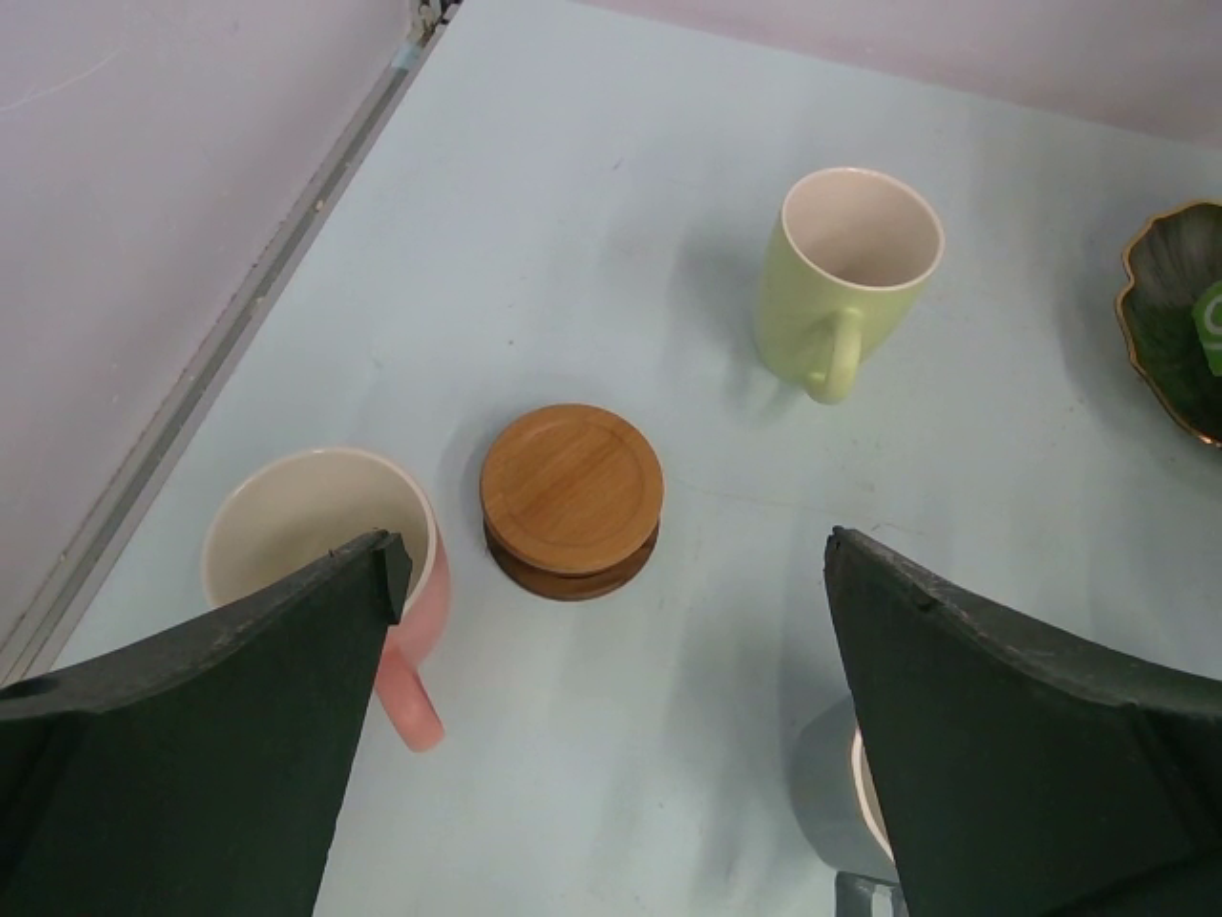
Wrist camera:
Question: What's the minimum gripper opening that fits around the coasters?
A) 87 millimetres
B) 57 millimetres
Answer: A)

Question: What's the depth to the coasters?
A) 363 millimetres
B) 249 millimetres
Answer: A)

